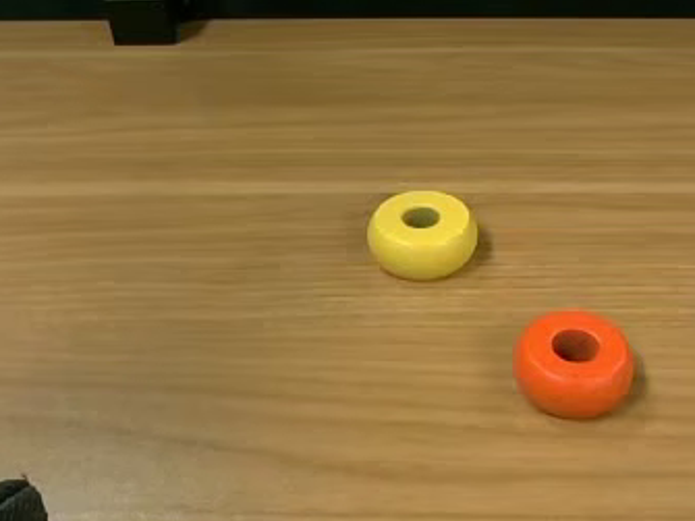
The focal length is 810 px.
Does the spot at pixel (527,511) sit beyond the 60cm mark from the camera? no
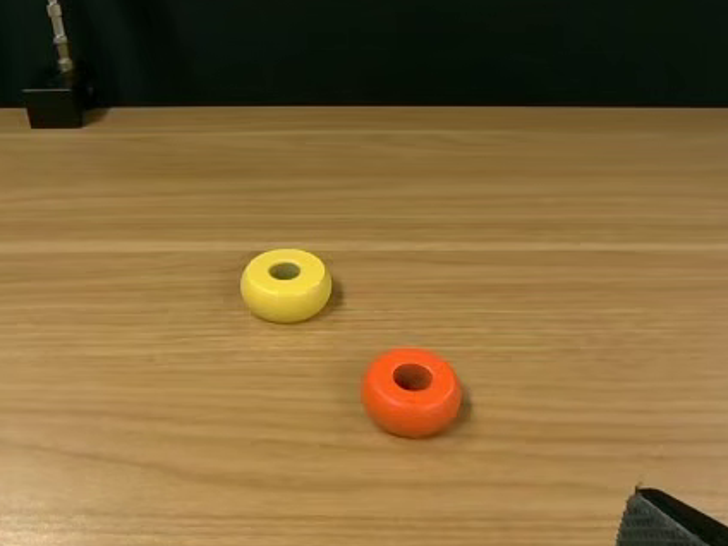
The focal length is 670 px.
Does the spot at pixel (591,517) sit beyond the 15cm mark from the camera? yes
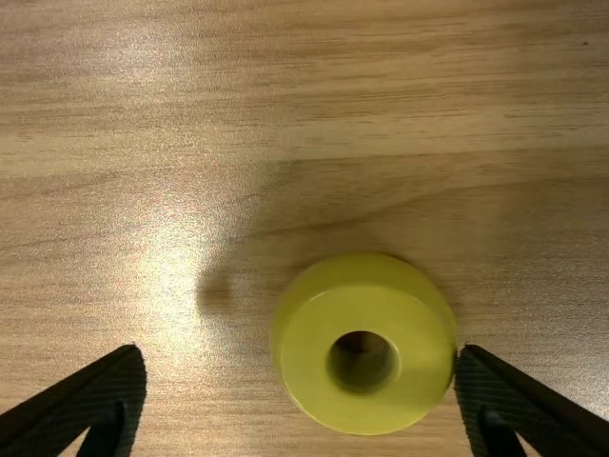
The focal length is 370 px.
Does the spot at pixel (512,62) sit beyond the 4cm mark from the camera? yes
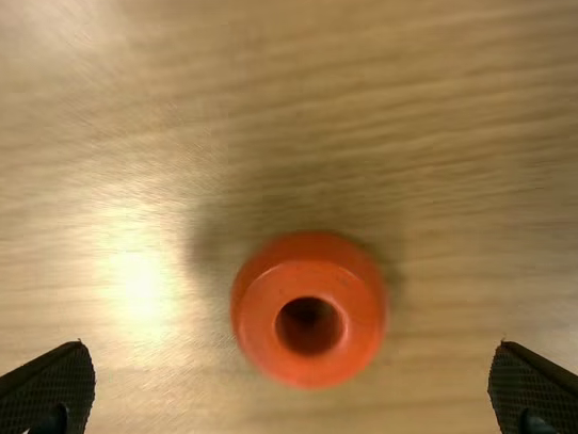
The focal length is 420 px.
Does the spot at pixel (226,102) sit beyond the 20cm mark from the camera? no
